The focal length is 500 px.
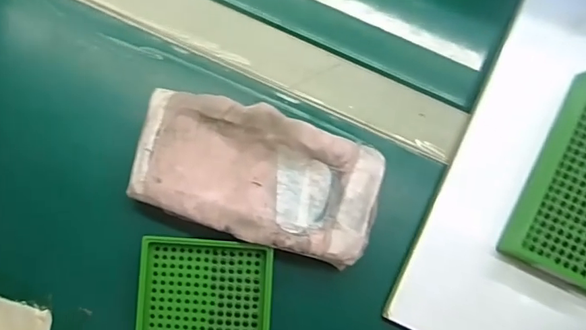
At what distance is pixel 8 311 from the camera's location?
1.066ft

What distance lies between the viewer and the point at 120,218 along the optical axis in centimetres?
34.9

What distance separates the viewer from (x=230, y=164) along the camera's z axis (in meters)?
0.349

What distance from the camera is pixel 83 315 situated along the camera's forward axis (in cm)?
33.5

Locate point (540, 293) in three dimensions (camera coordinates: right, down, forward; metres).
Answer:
(0.162, 0.089, 0.376)

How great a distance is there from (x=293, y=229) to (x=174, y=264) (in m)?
0.087

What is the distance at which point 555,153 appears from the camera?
1.249ft

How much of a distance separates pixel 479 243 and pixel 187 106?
225mm

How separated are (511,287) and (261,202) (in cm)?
18.1

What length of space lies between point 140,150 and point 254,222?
0.091 metres

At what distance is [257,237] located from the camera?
0.330 m

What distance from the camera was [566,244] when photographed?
0.373 meters

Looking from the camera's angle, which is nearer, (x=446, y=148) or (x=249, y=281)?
(x=249, y=281)

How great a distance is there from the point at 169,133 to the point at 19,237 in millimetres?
141

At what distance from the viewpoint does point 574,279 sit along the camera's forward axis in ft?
1.218

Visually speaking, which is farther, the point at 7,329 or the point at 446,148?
the point at 446,148

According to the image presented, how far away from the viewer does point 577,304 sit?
37.6 cm

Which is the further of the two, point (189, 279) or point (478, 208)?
point (478, 208)

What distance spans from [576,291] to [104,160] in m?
0.337

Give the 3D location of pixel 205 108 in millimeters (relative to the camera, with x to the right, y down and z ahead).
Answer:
(-61, -38, 334)

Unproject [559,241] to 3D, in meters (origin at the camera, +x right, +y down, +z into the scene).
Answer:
(0.171, 0.052, 0.373)
